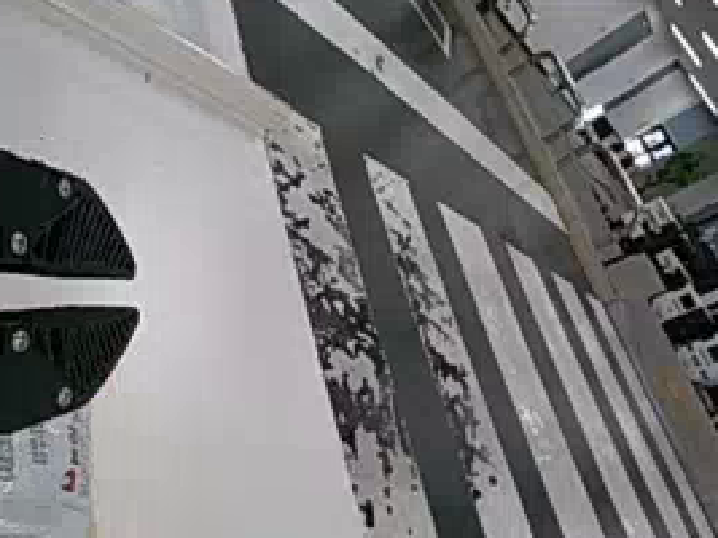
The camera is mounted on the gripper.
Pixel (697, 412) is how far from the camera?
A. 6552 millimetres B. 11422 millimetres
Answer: A
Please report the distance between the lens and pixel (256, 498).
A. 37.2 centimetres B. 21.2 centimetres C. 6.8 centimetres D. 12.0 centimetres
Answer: A
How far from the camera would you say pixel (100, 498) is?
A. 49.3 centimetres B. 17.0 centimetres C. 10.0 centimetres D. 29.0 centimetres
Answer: D
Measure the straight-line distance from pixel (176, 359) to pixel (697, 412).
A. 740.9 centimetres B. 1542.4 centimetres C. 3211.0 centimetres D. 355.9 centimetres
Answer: A
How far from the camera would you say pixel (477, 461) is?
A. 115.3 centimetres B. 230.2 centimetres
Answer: B
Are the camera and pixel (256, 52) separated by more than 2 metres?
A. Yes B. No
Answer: A
